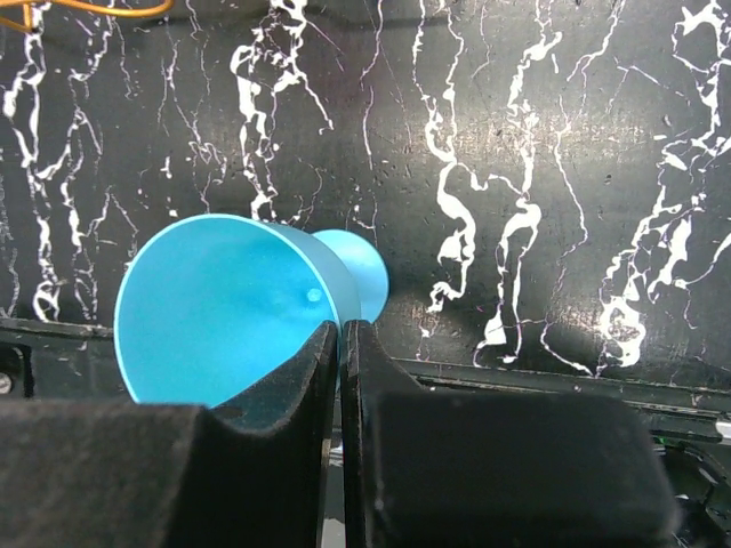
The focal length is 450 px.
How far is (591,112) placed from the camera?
0.263m

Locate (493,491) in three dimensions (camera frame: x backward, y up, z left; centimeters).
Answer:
(-3.0, -1.4, -0.9)

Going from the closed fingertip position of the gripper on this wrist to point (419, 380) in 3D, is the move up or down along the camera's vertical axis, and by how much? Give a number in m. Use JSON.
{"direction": "down", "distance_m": 0.054}

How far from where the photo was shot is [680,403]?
0.887ft

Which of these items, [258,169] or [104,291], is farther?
[104,291]

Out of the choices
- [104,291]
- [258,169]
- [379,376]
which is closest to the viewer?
[379,376]

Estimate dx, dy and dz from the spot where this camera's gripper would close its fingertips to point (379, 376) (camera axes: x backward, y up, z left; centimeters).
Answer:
(5.5, -0.4, -1.1)

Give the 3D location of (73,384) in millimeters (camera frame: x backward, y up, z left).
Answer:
(-393, -94, 259)

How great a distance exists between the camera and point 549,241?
278 millimetres

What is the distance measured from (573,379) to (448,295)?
95 millimetres

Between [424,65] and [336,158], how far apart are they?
8.1cm

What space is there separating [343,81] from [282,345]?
7.21 inches

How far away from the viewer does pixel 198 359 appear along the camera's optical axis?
180mm

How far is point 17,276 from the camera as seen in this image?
1.282 ft

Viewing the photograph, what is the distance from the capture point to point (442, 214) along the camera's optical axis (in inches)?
11.50

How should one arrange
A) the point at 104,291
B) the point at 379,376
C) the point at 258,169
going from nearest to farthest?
the point at 379,376, the point at 258,169, the point at 104,291

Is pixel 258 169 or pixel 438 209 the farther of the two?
pixel 258 169

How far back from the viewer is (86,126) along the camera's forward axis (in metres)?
0.353

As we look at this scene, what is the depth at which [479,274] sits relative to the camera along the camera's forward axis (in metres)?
0.291

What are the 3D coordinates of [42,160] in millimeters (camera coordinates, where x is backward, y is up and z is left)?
(-368, 98, 268)

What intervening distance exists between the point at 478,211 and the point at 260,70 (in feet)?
0.586

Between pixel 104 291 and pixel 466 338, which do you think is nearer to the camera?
pixel 466 338

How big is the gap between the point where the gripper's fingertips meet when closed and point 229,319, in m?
0.072

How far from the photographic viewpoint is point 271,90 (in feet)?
1.019

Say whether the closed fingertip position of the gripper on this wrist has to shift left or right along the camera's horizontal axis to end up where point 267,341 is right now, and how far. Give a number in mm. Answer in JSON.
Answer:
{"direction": "left", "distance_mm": 38}

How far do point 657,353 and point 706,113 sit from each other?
0.460 ft

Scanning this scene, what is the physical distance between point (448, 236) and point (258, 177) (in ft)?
0.462
